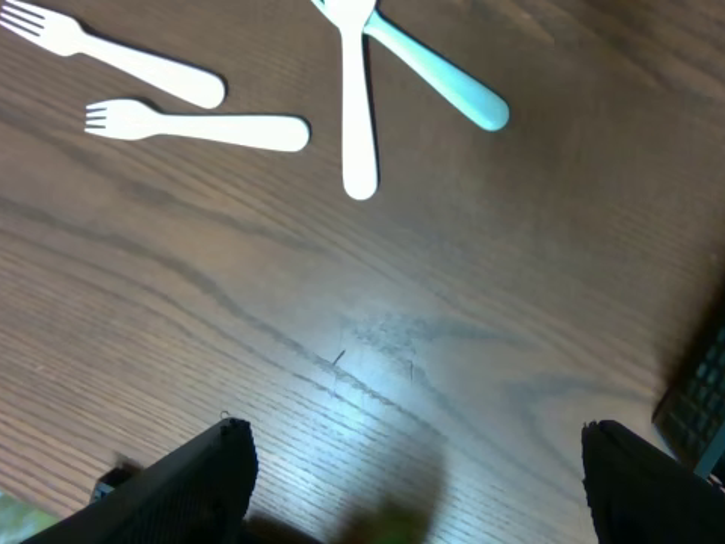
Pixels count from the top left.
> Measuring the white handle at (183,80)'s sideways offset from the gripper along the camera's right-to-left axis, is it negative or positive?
Positive
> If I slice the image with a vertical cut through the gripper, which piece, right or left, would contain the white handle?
Left
